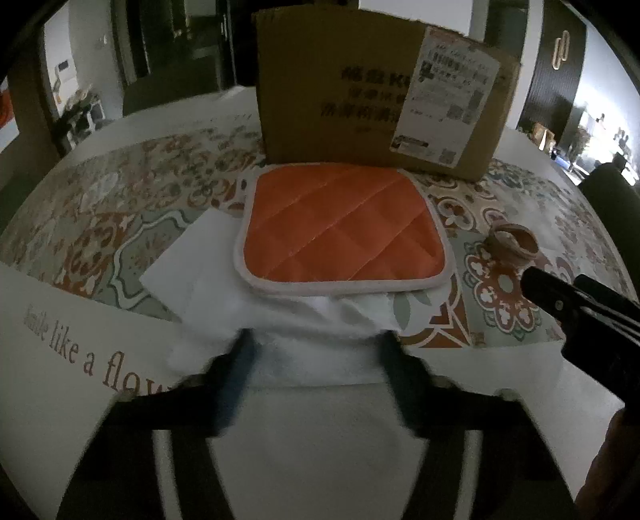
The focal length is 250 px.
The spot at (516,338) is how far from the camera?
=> 12.3 cm
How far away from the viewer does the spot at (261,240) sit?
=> 15.4 cm
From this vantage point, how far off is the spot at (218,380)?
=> 7.4 cm
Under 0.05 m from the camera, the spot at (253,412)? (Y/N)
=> N
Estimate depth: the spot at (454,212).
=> 19.0 cm
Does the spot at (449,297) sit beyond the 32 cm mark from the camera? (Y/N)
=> N
